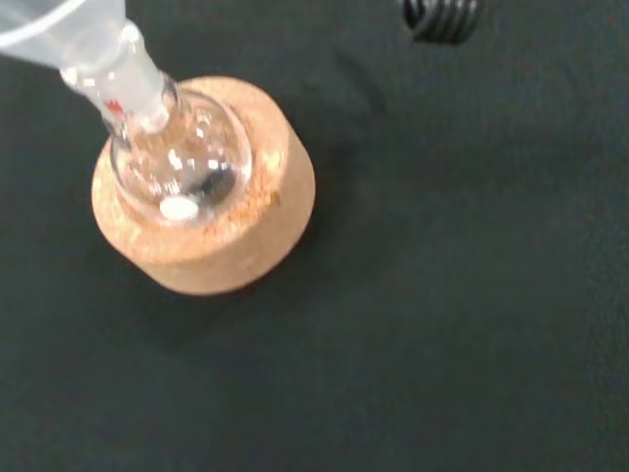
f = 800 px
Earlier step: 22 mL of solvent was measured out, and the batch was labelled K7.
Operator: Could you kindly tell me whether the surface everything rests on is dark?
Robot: Yes, it is dark.
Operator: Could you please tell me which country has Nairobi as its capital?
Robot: Nairobi is the capital of Kenya.
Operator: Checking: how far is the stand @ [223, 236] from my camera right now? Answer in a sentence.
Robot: It's 28.0 cm away.
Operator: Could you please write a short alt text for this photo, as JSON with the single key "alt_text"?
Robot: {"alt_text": "A round-bottomed glass flask resting in a cork ring, with a translucent piece fitted at its neck"}
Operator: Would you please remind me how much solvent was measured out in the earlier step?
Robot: 22 mL of solvent
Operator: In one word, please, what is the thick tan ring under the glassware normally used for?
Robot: Support
